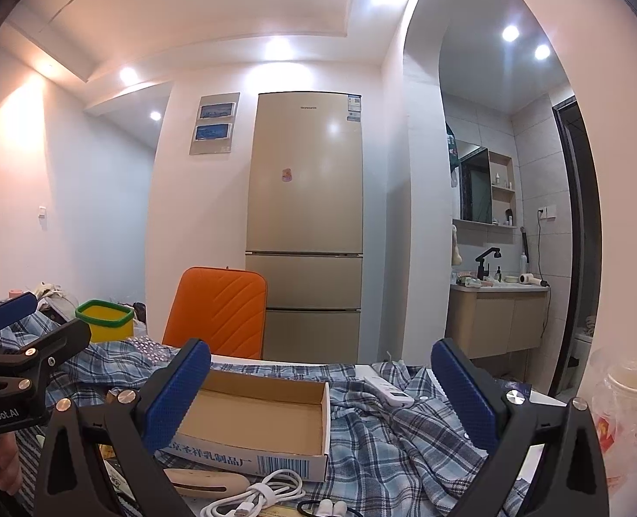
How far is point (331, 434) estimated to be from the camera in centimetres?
29.0

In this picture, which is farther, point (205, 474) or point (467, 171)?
point (467, 171)

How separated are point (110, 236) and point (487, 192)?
3.738m

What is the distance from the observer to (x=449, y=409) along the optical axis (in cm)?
29.8

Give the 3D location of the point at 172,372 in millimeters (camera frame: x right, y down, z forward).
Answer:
(-50, 39, 76)

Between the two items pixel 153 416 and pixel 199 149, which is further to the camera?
pixel 199 149

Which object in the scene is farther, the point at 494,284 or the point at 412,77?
the point at 494,284

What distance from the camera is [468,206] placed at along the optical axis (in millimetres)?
1651

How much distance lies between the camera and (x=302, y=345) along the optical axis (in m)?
1.158

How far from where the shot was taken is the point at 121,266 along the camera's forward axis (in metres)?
2.600

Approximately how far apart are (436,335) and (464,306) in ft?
0.746

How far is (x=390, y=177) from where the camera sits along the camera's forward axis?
5.232 ft

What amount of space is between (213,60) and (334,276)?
1.933 metres

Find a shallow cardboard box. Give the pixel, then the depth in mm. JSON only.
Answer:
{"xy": [256, 421], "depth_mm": 308}

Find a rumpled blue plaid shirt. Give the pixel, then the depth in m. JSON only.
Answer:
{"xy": [390, 454], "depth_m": 0.236}

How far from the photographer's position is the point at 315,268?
45.61 inches

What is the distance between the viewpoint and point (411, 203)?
1.245 meters

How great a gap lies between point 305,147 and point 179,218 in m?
1.044

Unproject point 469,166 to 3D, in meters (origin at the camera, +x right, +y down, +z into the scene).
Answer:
(1.108, -0.680, 1.646)
